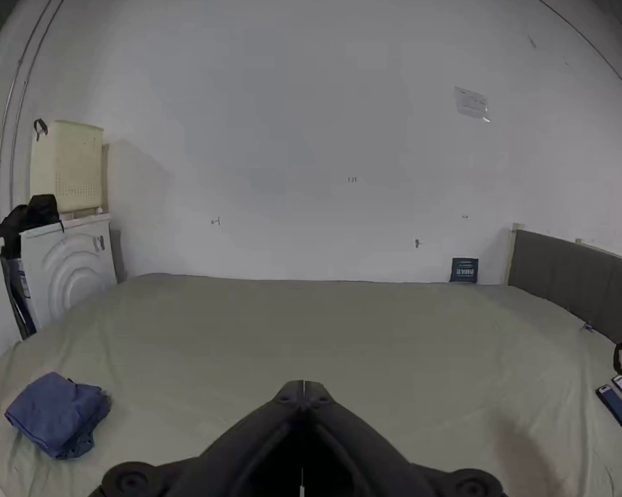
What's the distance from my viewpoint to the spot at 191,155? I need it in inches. 42.1 inches
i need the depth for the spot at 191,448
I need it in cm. 24.6 centimeters
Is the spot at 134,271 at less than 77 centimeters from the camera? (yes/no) no
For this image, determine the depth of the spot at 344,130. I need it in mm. 1057 millimeters
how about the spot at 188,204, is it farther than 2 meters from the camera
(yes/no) no
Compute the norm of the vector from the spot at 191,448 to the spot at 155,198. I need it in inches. 47.1 inches
